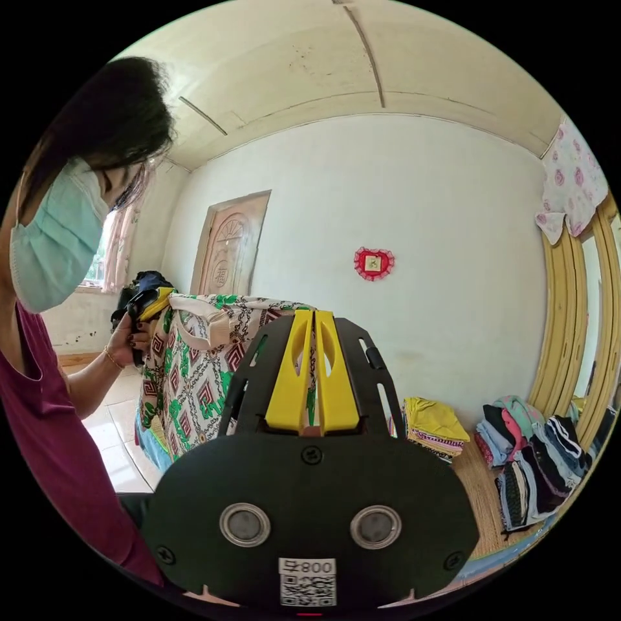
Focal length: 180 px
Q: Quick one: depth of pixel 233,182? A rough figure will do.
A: 1.8 m
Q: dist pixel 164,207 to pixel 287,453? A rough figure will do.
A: 3.7 m
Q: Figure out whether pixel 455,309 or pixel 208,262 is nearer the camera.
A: pixel 455,309
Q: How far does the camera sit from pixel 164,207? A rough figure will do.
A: 2.1 m
